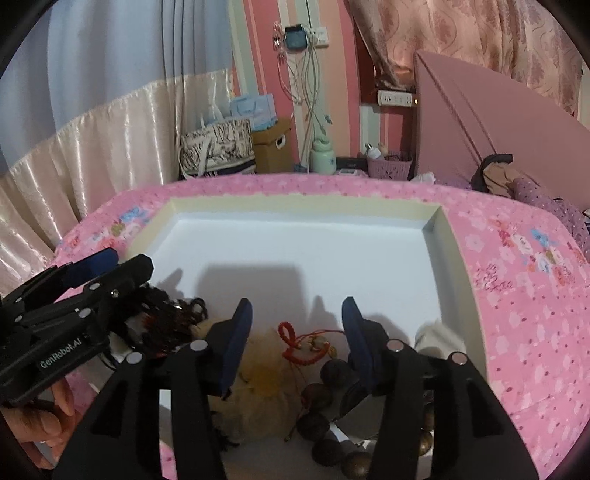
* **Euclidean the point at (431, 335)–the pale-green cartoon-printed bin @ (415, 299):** no pale-green cartoon-printed bin visible
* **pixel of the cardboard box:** (273, 146)
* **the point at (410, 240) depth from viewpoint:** 20.3 cm
